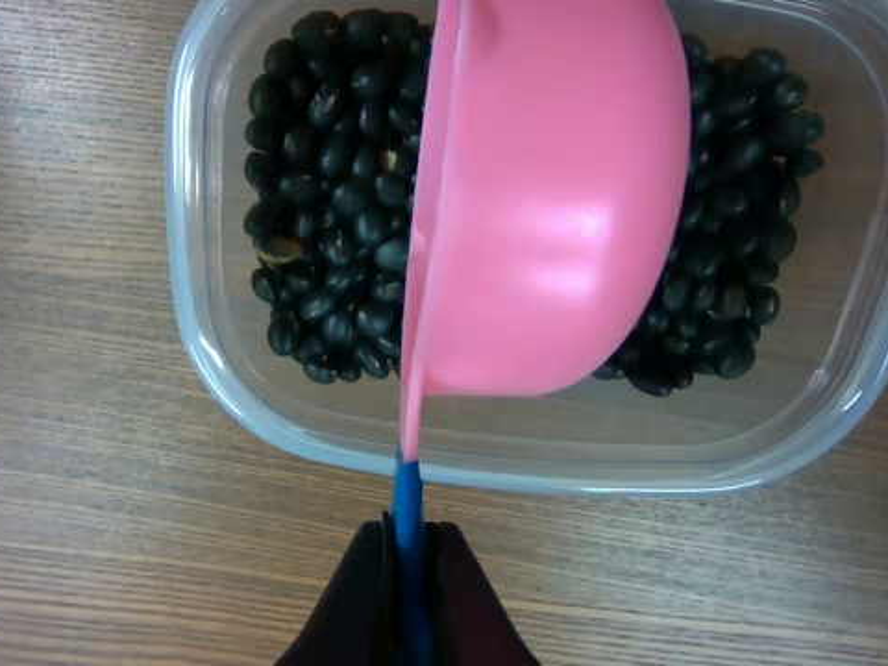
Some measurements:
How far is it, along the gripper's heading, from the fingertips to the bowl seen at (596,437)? 11.3 centimeters.
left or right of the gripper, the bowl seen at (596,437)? Right.
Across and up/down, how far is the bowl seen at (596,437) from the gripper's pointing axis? 6.7 centimeters to the right, then 5.6 centimeters down.
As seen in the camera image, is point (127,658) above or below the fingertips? Below.
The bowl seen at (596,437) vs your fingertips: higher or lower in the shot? Higher.
